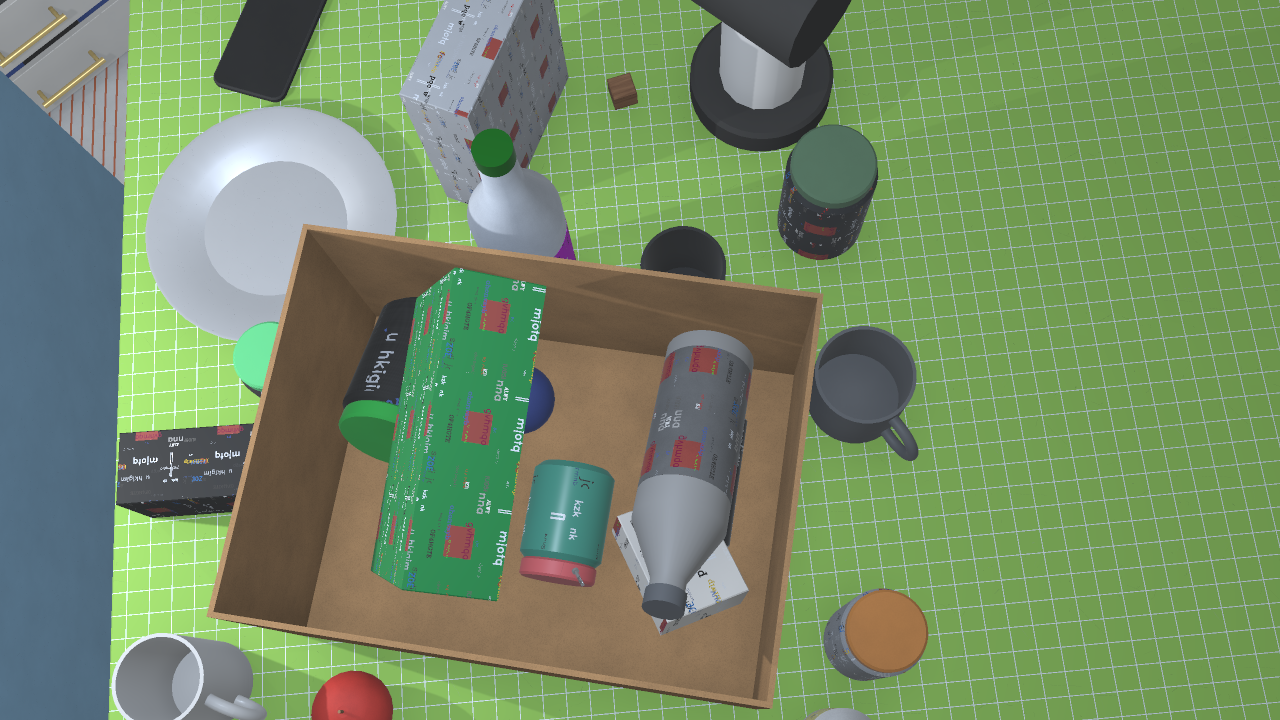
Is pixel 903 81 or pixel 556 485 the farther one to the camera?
pixel 903 81

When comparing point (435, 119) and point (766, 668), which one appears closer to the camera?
point (766, 668)

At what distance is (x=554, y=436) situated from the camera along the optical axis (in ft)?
3.665

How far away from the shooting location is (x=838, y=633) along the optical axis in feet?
3.113

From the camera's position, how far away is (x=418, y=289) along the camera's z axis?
105.2 cm

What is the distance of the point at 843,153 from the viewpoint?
1.040 m

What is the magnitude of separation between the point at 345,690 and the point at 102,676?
786 mm

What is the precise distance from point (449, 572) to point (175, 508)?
1.336ft

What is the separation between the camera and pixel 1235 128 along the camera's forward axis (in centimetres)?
117.6

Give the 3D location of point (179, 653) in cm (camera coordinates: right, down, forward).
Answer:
(-39.5, 25.2, 105.9)

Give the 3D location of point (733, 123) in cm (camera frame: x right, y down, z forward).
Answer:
(8.8, -22.2, 116.0)

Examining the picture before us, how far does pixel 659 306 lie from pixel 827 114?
0.327 m

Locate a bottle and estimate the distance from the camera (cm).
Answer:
(690,463), 88.4 cm

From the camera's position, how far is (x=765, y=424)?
1112 mm

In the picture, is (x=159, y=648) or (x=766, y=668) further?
(x=159, y=648)

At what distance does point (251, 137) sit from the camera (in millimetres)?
1201

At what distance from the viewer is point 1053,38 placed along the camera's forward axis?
1210mm

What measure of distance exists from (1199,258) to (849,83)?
36.5 cm
